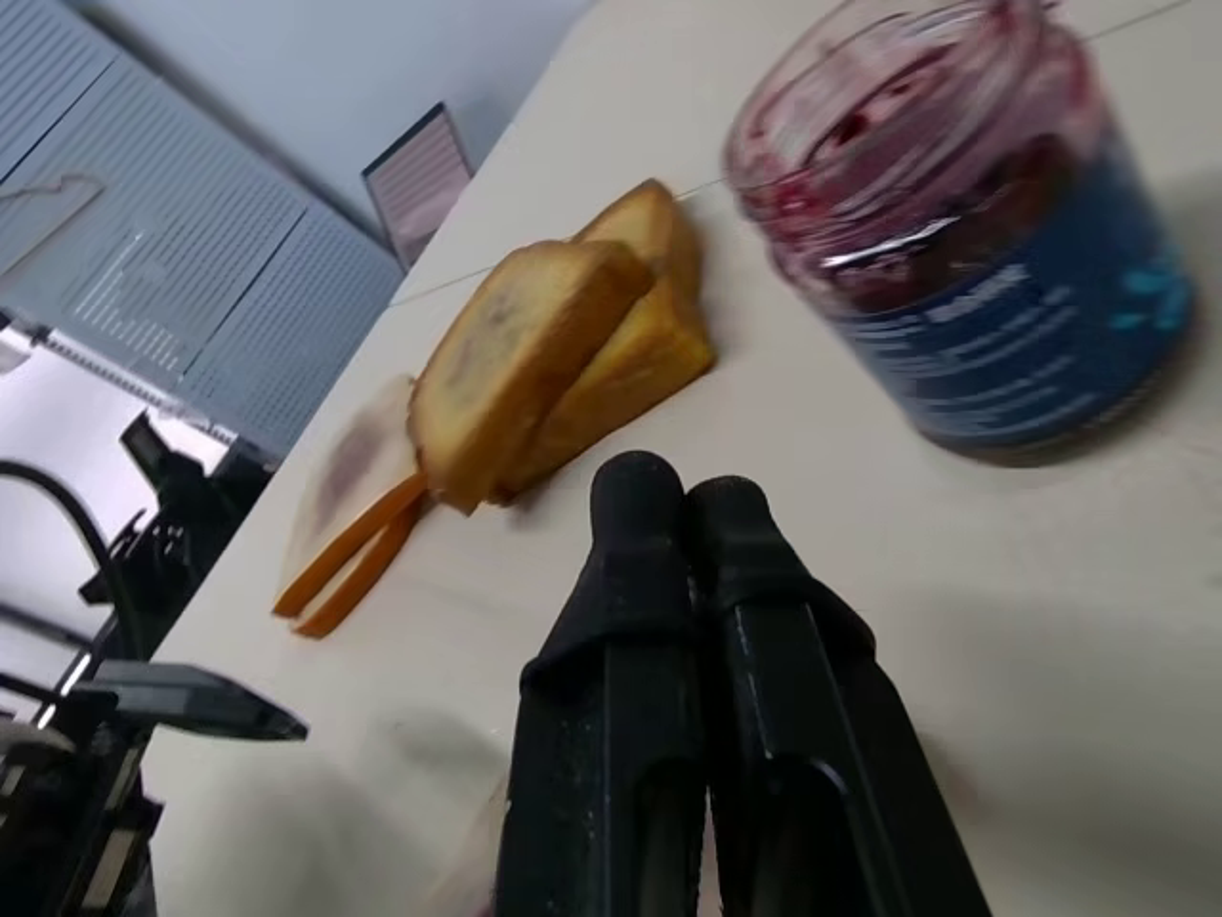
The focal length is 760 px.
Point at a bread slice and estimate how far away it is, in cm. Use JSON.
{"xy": [554, 300], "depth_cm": 27.9}
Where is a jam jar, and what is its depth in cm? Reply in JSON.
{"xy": [930, 167], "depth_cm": 11.0}
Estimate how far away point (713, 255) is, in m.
0.294
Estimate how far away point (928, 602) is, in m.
0.151
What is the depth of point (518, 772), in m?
0.061
